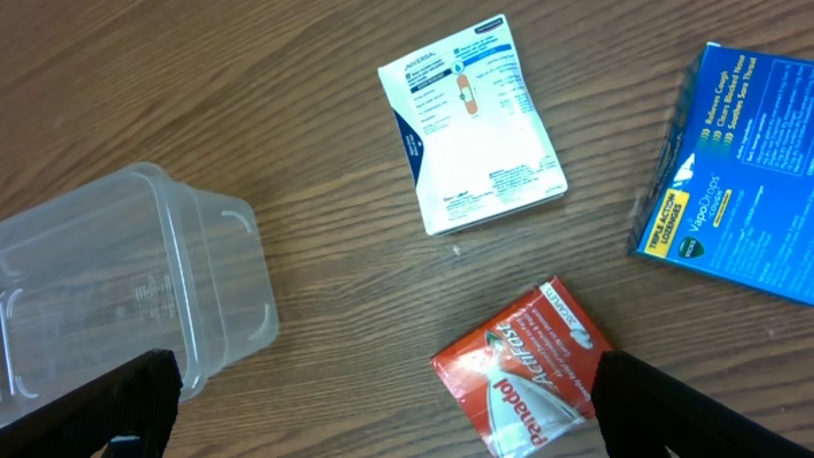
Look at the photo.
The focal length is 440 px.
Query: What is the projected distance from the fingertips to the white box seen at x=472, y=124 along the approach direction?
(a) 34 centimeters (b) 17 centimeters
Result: b
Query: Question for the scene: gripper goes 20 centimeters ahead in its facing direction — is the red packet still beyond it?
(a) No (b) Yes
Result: a
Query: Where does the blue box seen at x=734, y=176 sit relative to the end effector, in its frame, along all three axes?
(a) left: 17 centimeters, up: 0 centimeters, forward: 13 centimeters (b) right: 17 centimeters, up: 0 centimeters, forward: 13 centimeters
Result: b
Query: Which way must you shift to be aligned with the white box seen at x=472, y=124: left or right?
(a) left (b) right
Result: b
